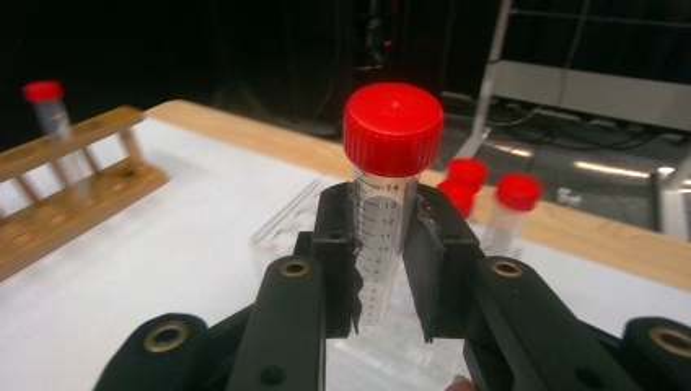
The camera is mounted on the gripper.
Could you check which is nearer to the camera, the spot at pixel x=556, y=123 or the red cap at pixel x=390, y=163?
Options: the red cap at pixel x=390, y=163 | the spot at pixel x=556, y=123
=> the red cap at pixel x=390, y=163
what depth is the spot at pixel x=569, y=106 at
Options: 1.4 m | 4.2 m | 2.4 m
=> 1.4 m
Let me know the depth of the spot at pixel x=235, y=65.
Options: 1.5 m | 3.3 m | 7.1 m
=> 1.5 m
how far away is the spot at pixel x=103, y=41 from the camera in this shot
Options: 0.5 m | 1.2 m | 2.4 m
=> 1.2 m
The spot at pixel x=346, y=17 and the spot at pixel x=466, y=237: which of them is farther from the lens?
Options: the spot at pixel x=346, y=17 | the spot at pixel x=466, y=237
=> the spot at pixel x=346, y=17
Range to the spot at pixel x=334, y=175?
Options: 0.4 m | 0.8 m | 0.3 m
=> 0.4 m
How distant is the spot at pixel x=556, y=123 from the spot at pixel x=466, y=237?
Options: 1.1 m | 6.9 m | 2.1 m | 3.8 m
=> 2.1 m
I'd like to know the distance between the spot at pixel x=346, y=17 and the red cap at pixel x=390, y=163.
Options: 1.5 m | 0.9 m
=> 1.5 m
